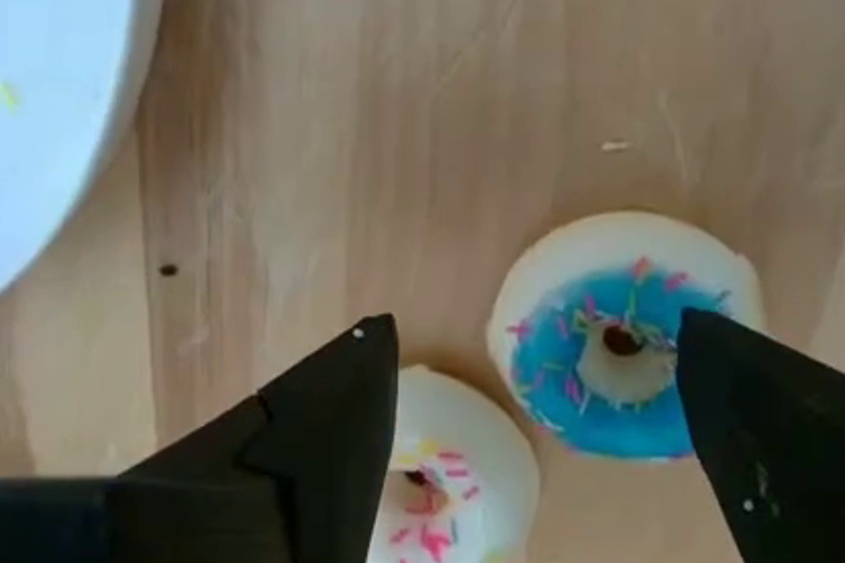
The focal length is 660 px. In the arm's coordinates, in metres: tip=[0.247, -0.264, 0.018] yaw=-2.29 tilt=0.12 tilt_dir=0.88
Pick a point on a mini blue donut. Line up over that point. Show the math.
Mini blue donut: at (584, 329)
Going straight down, the gripper lands at: (535, 277)
Offset right in the picture ≈ 0.010 m
Offset up in the picture ≈ -0.008 m
Picture right, in the arm's axes = (cos(yaw), sin(yaw)) = (cos(-2.29), sin(-2.29)) = (-0.659, -0.752)
Picture up, in the arm's axes = (-sin(yaw), cos(yaw)) = (0.752, -0.659)
Move = offset right · picture right + offset up · picture up = 0.010 · (-0.659, -0.752) + (-0.008) · (0.752, -0.659) = (-0.013, -0.002) m
Target = tip + move = (0.247, -0.264) + (-0.013, -0.002) = (0.234, -0.266) m
Distance to move = √((-0.013)² + (-0.002)²) = 0.013 m
Lined up already (within 0.02 m)? 0.013 < 0.02, so yes
